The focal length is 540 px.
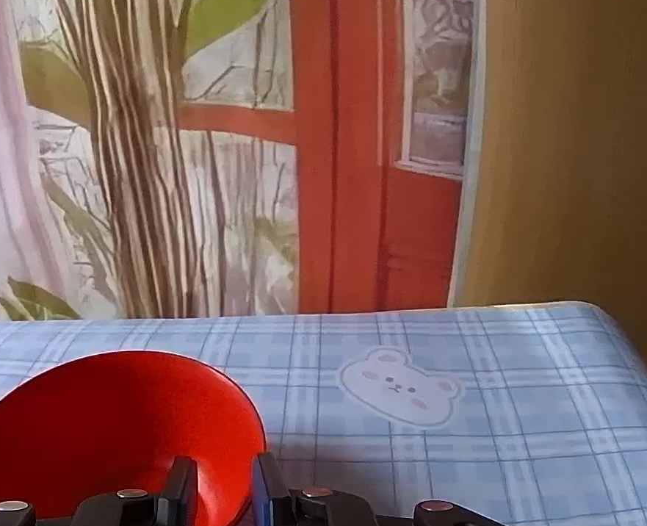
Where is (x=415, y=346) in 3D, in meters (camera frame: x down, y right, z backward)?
(0.049, 0.056, -0.329)

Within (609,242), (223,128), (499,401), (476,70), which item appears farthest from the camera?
(609,242)

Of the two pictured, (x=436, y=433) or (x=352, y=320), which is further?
(x=352, y=320)

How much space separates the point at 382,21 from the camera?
31.3cm

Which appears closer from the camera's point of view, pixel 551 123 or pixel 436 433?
pixel 436 433

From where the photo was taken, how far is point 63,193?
1.264ft

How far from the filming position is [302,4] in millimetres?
312

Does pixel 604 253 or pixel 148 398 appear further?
pixel 604 253

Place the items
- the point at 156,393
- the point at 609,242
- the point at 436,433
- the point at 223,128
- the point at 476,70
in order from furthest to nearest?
the point at 609,242
the point at 223,128
the point at 476,70
the point at 436,433
the point at 156,393

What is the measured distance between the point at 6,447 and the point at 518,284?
346mm

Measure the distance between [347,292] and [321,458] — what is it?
0.536ft

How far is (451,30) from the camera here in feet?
1.016

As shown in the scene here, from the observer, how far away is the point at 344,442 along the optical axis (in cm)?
25.8

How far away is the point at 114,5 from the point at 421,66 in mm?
196

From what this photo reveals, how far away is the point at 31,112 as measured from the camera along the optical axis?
1.173ft

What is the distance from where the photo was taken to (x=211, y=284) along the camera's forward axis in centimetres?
42.1

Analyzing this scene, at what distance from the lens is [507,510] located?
0.220 m

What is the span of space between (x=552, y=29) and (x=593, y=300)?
216 millimetres

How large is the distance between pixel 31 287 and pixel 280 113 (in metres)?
0.272

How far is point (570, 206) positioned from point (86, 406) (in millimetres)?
343

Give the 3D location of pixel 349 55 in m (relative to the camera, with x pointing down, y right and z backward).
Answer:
(-0.129, 0.020, -0.325)

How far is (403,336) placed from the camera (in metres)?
0.338

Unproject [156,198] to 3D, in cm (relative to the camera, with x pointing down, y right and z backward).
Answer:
(-4.9, -12.0, -38.9)
